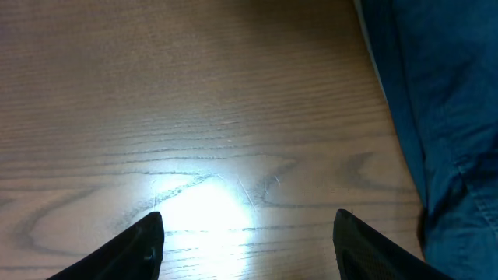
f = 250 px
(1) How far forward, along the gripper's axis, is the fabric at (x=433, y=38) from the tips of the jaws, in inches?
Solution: 6.6 in forward.
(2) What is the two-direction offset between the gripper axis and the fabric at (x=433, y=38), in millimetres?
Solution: It's 164 mm to the right and 60 mm up in the gripper's frame.
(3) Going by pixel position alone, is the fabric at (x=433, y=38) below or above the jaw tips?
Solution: The fabric at (x=433, y=38) appears above the jaw tips in the photo.
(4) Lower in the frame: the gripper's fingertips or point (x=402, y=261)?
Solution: Point (x=402, y=261) is lower in the frame.
